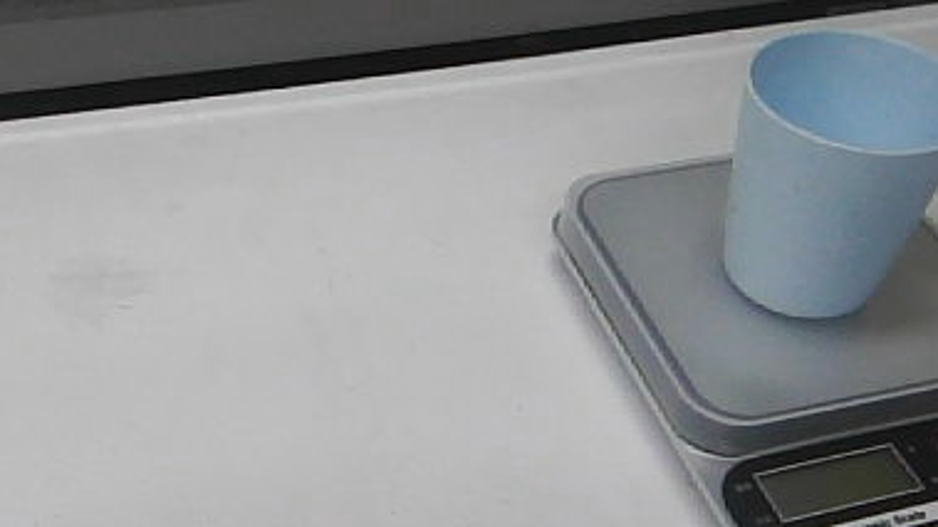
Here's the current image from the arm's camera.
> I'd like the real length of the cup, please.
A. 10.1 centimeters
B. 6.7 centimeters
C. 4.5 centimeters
A.
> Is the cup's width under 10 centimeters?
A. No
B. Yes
B.
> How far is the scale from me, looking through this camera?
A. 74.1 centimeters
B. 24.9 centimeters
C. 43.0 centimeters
C.
